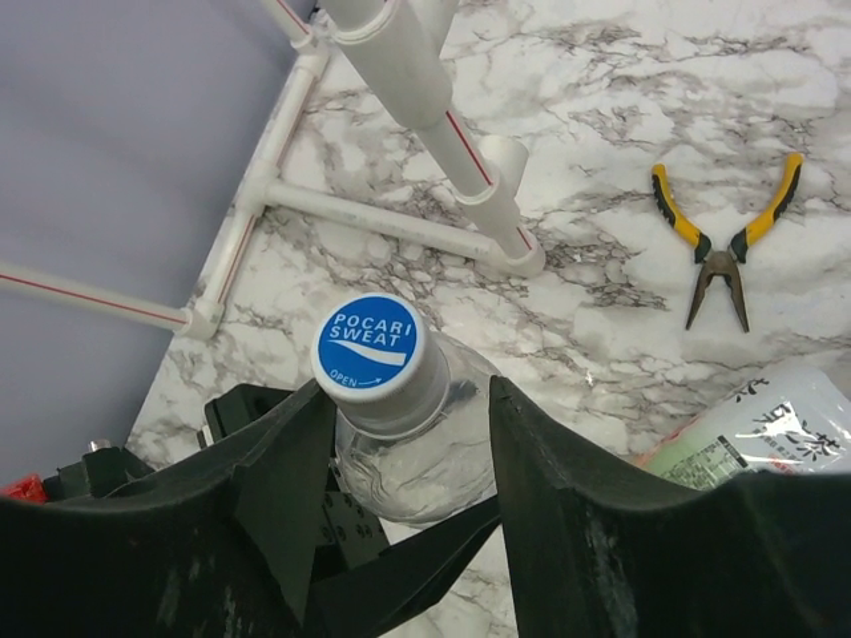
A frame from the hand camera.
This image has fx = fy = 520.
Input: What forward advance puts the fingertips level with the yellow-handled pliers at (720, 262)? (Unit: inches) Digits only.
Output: 9
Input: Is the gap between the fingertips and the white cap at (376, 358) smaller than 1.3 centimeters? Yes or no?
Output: no
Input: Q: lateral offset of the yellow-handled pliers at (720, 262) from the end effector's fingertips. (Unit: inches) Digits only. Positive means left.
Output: -10
